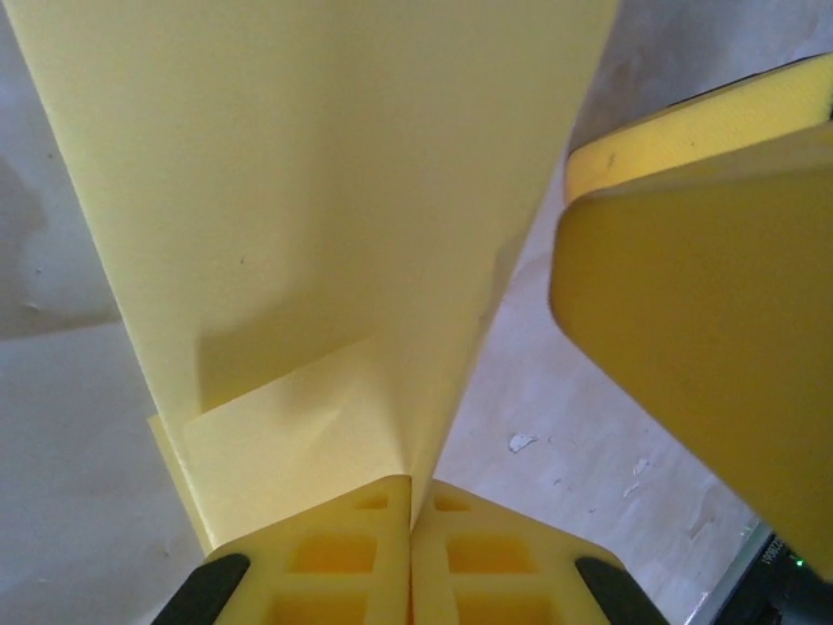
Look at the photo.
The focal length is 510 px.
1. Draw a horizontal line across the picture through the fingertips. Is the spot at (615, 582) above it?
No.
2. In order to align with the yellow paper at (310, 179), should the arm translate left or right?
Left.
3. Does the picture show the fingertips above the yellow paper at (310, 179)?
No.
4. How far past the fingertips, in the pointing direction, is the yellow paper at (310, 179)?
0.020 metres.
